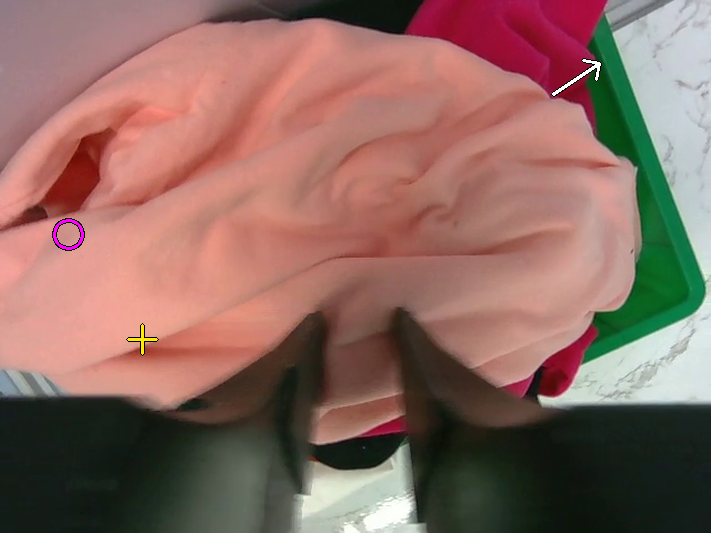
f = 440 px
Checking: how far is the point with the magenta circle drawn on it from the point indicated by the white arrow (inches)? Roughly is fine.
About 11in
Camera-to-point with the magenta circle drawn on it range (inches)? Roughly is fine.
About 6in
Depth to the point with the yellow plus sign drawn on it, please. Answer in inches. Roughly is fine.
About 6in
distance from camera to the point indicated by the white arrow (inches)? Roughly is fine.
About 10in
